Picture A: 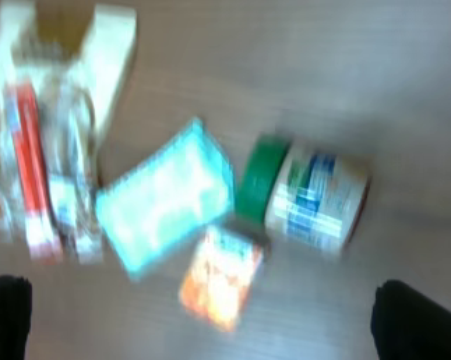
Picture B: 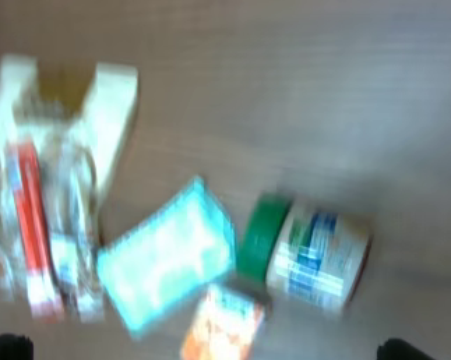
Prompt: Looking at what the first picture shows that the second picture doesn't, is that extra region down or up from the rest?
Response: Down

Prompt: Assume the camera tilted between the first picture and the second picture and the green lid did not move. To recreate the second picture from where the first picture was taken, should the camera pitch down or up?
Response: Up

